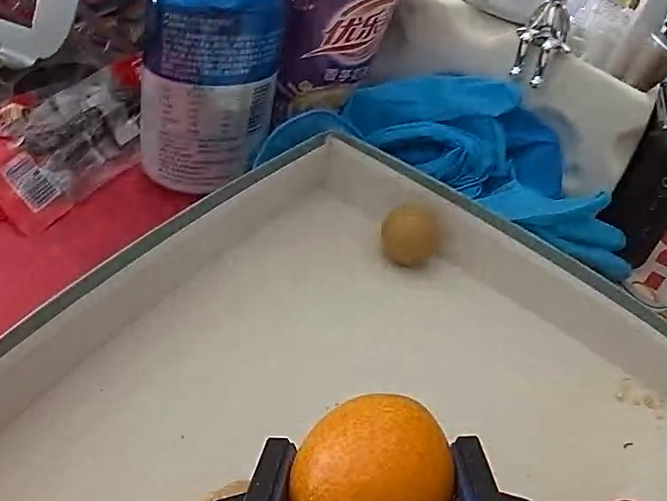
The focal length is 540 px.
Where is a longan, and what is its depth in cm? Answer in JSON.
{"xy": [410, 236], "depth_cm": 23.2}
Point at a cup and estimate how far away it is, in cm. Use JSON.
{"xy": [344, 15], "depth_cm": 22.5}
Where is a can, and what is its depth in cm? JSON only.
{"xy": [211, 68], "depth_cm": 19.9}
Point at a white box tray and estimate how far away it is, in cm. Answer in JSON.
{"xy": [242, 334], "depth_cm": 19.8}
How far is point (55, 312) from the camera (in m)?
0.150
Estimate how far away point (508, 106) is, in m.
0.252
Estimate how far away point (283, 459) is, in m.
0.109
